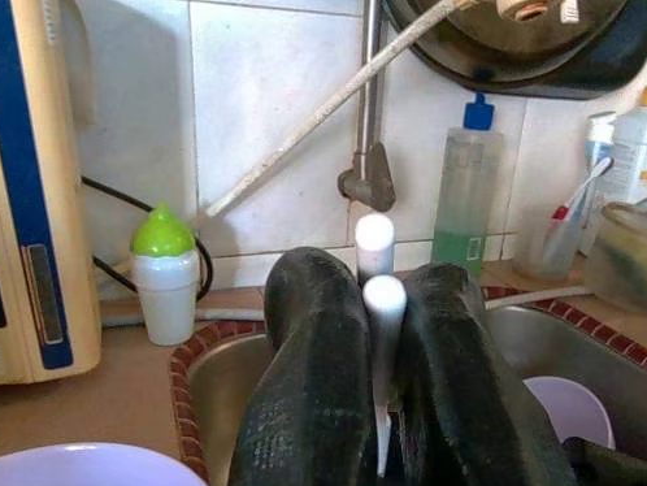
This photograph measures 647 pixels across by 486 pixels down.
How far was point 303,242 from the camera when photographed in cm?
58.1

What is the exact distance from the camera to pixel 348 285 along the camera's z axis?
90 millimetres

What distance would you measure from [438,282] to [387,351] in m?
0.015

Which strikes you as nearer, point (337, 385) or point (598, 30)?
point (337, 385)

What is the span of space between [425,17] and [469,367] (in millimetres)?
400

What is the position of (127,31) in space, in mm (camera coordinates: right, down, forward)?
(-168, -180, 461)

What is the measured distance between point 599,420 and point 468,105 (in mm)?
345

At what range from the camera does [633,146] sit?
62.2cm

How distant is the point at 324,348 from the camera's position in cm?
6.8

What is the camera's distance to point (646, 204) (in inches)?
25.39

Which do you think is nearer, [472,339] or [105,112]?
[472,339]

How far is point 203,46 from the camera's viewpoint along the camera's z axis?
486mm

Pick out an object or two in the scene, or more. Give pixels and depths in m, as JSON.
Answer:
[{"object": "white stick", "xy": [383, 316], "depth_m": 0.088}]

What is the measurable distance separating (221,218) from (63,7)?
0.222 m

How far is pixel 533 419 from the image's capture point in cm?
6.2

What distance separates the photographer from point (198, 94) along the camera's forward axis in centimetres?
49.8

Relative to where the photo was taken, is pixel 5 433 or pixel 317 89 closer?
pixel 5 433

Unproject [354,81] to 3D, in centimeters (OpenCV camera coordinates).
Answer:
(2.7, -14.2, 46.9)
